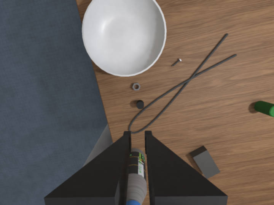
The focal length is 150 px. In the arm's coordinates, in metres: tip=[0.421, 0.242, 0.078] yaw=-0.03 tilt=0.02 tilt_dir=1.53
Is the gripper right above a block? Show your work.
Block: pixel (205, 162)
Spot straight below the gripper: (138, 104)
Error right in the image ~ 0.156 m
Error up in the image ~ -0.146 m
Image right, in the arm's axes = (cos(yaw), sin(yaw)) = (cos(-0.03), sin(-0.03)) = (1.000, -0.030)
Image up, in the arm's axes = (-sin(yaw), cos(yaw)) = (0.030, 1.000)
Move = error right * image right + error up * image up = 0.156 * (1.000, -0.030) + (-0.146) * (0.030, 1.000) = (0.152, -0.151) m
Target = tip + move = (0.421, 0.242) + (0.152, -0.151) = (0.573, 0.091) m
Length of the move = sqrt(0.152**2 + (-0.151)**2) = 0.214 m
Lined up (within 0.02 m)? 0.214 >= 0.02, so no
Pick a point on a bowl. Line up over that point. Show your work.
Bowl: pixel (124, 35)
Spot straight below the gripper: (138, 104)
Error right in the image ~ -0.026 m
Error up in the image ~ 0.144 m
Image right, in the arm's axes = (cos(yaw), sin(yaw)) = (cos(-0.03), sin(-0.03)) = (1.000, -0.030)
Image up, in the arm's axes = (-sin(yaw), cos(yaw)) = (0.030, 1.000)
Move = error right * image right + error up * image up = -0.026 * (1.000, -0.030) + 0.144 * (0.030, 1.000) = (-0.022, 0.145) m
Target = tip + move = (0.421, 0.242) + (-0.022, 0.145) = (0.399, 0.387) m
Length of the move = sqrt((-0.022)**2 + 0.145**2) = 0.147 m
Lined up before moving (within 0.02 m)? 0.147 >= 0.02, so no
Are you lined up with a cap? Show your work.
Cap: pixel (140, 104)
Spot straight below the gripper: (138, 104)
Error right in the image ~ 0.004 m
Error up in the image ~ -0.001 m
Image right, in the arm's axes = (cos(yaw), sin(yaw)) = (cos(-0.03), sin(-0.03)) = (1.000, -0.030)
Image up, in the arm's axes = (-sin(yaw), cos(yaw)) = (0.030, 1.000)
Move = error right * image right + error up * image up = 0.004 * (1.000, -0.030) + (-0.001) * (0.030, 1.000) = (0.004, -0.001) m
Target = tip + move = (0.421, 0.242) + (0.004, -0.001) = (0.425, 0.241) m
Length of the move = sqrt(0.004**2 + (-0.001)**2) = 0.004 m
Lined up (within 0.02 m)? 0.004 < 0.02, so yes
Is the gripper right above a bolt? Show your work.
Bolt: pixel (177, 62)
Spot straight below the gripper: (138, 104)
Error right in the image ~ 0.086 m
Error up in the image ~ 0.088 m
Image right, in the arm's axes = (cos(yaw), sin(yaw)) = (cos(-0.03), sin(-0.03)) = (1.000, -0.030)
Image up, in the arm's axes = (-sin(yaw), cos(yaw)) = (0.030, 1.000)
Move = error right * image right + error up * image up = 0.086 * (1.000, -0.030) + 0.088 * (0.030, 1.000) = (0.089, 0.085) m
Target = tip + move = (0.421, 0.242) + (0.089, 0.085) = (0.510, 0.327) m
Length of the move = sqrt(0.089**2 + 0.085**2) = 0.123 m
Lined up (within 0.02 m)? 0.123 >= 0.02, so no
